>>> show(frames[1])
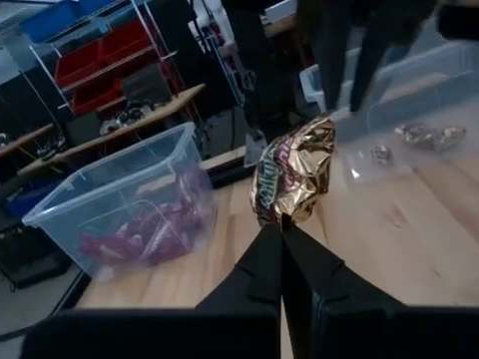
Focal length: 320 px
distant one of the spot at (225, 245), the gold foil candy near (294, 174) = spot at (225, 245)
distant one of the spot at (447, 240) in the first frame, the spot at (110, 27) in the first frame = spot at (110, 27) in the first frame
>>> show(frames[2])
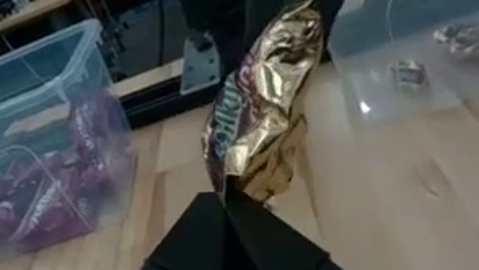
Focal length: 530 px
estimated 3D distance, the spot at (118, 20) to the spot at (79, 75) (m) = 3.29
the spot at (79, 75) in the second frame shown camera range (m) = 0.42
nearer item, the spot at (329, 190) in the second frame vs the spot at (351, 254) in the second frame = spot at (351, 254) in the second frame
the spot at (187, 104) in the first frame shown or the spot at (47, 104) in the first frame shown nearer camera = spot at (187, 104) in the first frame shown
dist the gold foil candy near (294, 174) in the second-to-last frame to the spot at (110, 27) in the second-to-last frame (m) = 3.87
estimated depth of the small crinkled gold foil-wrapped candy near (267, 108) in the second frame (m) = 0.11
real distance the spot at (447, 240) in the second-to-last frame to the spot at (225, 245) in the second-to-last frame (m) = 0.27
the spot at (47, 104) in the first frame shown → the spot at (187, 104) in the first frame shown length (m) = 2.07
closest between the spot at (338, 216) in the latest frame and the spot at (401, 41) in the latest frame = spot at (338, 216) in the latest frame
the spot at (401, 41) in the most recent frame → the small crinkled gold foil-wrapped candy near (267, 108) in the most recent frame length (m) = 0.38
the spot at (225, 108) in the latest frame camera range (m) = 0.11
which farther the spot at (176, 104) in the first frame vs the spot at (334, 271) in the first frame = spot at (176, 104) in the first frame
